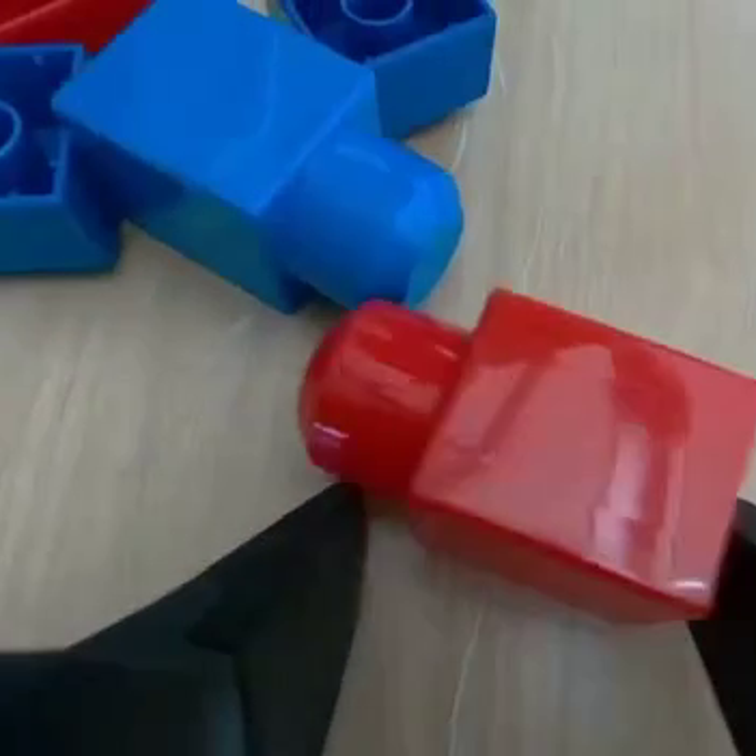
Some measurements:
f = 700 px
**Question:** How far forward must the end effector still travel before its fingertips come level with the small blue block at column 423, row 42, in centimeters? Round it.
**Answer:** Approx. 4 centimeters.

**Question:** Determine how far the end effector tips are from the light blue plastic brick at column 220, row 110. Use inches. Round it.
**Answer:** Approx. 3 inches.

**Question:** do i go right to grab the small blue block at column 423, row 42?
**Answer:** No.

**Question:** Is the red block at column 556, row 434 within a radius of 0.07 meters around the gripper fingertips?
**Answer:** Yes.

